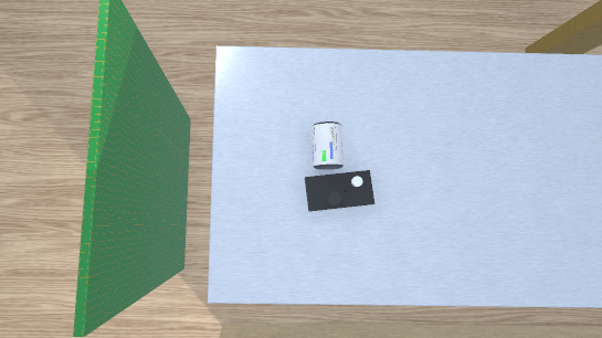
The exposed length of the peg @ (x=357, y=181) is 1.3 cm.
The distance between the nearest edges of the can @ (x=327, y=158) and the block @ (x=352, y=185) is 1.2 cm.
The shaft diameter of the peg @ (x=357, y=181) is 2.6 cm.
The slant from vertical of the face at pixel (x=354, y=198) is 90 degrees.
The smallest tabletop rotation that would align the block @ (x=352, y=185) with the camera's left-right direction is 7 degrees.
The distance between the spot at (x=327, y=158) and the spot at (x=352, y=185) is 10.2 cm.
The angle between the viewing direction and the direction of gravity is 9 degrees.
